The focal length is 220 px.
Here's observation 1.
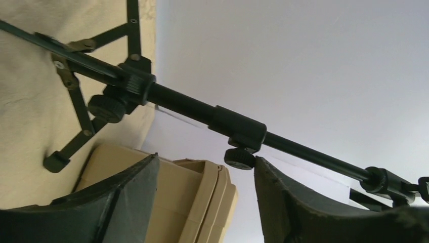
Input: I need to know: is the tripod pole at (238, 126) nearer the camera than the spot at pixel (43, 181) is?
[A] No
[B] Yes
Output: B
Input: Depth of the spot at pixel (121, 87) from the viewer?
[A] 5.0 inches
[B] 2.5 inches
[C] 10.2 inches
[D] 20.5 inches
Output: A
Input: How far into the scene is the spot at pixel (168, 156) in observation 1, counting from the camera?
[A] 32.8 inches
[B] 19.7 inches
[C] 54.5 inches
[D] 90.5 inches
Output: A
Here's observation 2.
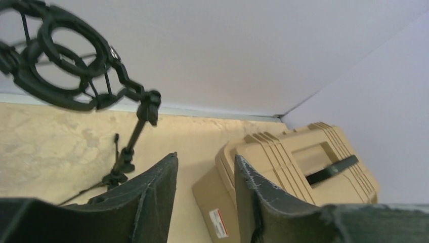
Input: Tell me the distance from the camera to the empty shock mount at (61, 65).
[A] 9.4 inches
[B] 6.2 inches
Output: B
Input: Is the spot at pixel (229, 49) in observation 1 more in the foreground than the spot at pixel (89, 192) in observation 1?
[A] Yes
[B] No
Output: B
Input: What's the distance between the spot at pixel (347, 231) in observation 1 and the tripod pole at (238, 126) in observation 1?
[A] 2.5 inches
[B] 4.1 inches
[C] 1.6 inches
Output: B
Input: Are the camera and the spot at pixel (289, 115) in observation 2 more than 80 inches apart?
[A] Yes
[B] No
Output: B
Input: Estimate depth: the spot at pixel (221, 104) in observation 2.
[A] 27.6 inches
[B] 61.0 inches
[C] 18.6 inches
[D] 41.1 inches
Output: A
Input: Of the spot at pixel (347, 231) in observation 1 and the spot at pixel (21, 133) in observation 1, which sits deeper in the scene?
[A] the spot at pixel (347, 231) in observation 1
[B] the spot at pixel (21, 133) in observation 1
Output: B
